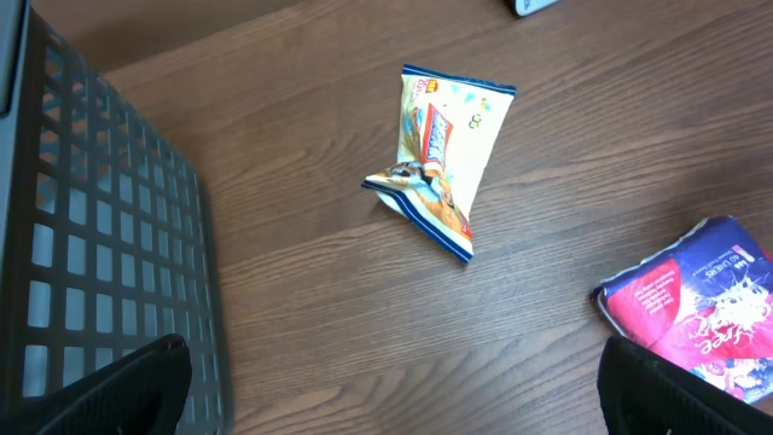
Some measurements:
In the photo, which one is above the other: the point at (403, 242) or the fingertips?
the point at (403, 242)
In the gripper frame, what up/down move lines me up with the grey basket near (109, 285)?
90 mm down
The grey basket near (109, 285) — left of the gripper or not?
yes
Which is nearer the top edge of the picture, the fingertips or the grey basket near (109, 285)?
the grey basket near (109, 285)
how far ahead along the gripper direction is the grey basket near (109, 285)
153 mm
